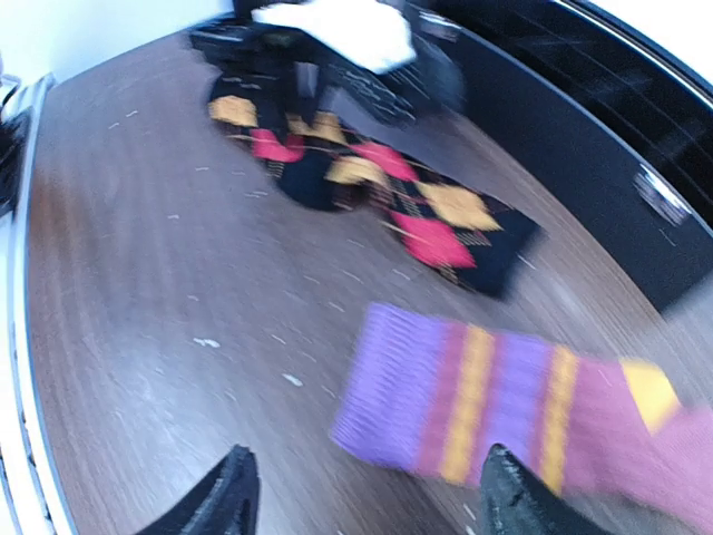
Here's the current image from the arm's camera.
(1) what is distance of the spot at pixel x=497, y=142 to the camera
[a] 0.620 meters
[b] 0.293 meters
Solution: b
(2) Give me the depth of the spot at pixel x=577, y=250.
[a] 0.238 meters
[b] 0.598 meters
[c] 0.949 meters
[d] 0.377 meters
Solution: a
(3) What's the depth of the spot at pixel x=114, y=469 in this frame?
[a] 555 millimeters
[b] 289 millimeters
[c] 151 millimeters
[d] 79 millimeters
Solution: c
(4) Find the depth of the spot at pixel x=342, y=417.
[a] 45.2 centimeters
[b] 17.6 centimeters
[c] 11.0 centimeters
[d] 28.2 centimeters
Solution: b
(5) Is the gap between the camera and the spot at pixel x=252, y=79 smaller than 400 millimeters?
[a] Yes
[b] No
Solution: a
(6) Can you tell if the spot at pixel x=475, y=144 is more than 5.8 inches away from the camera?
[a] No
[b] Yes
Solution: b
